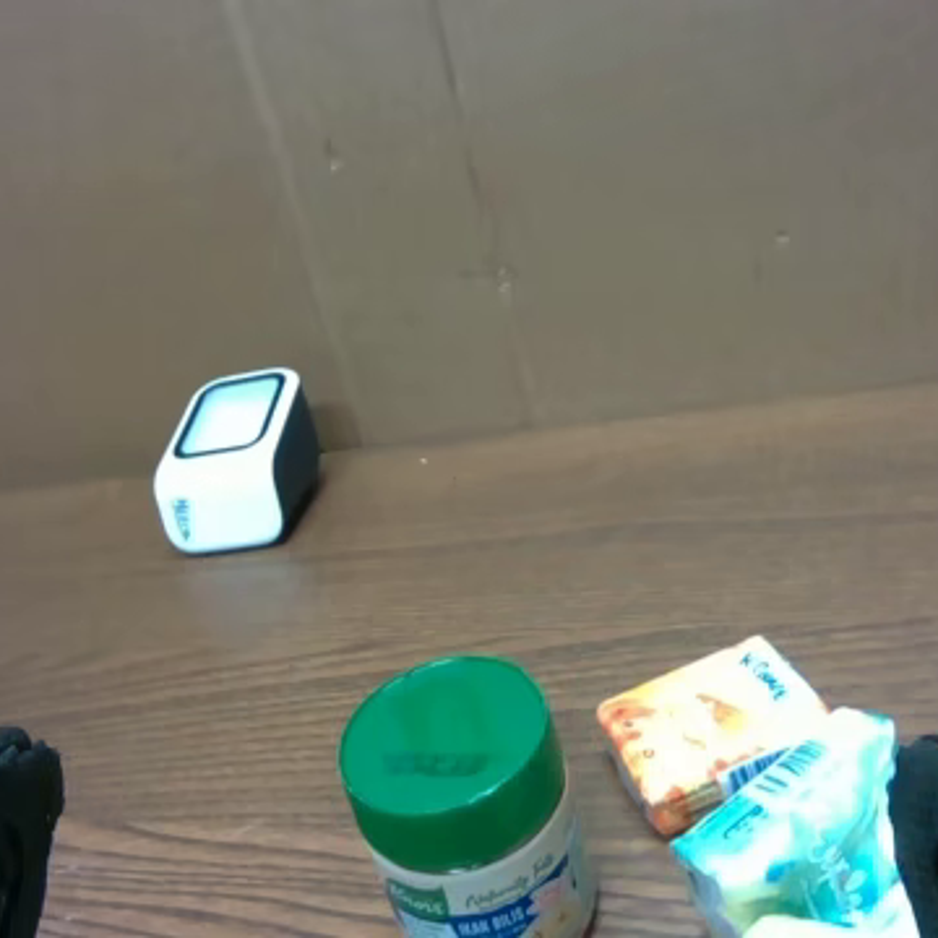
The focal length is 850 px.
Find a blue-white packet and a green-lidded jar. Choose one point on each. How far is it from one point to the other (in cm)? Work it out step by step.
Blue-white packet: at (785, 855), depth ≈ 23.4 cm
Green-lidded jar: at (454, 767), depth ≈ 23.8 cm
Gap across the image ≈ 9.5 cm
Depth gap = 23.8 - 23.4 = 0.4 cm
Total distance = √(gap across the image² + depth gap²) = √(9.5² + 0.4²) = 9.5 cm
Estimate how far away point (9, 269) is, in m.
0.717
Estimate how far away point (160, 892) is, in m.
0.329
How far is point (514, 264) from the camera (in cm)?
60.2
